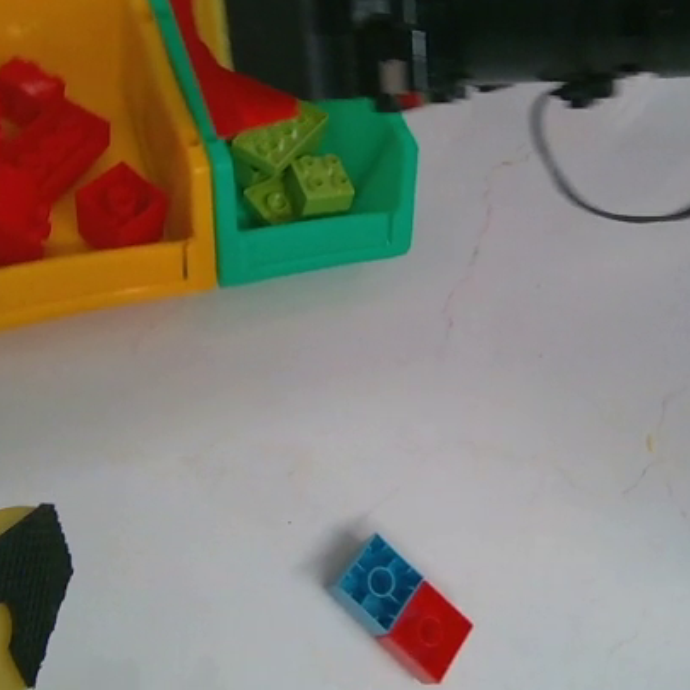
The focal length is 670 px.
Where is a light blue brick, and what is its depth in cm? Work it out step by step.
Pixel: (377, 583)
Endpoints: (352, 614), (403, 559)
Apparent span = sqrt((403 - 352)^2 + (614 - 559)^2) = 75 px
Real span: about 3.4 cm
Depth = focal length * real span / apparent span = 670 * 3.4 / 75 = 30.4 cm
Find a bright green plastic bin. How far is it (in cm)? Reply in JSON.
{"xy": [373, 143], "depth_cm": 40.5}
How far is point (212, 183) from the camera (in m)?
0.328
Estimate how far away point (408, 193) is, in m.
0.389
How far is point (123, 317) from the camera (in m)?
0.355
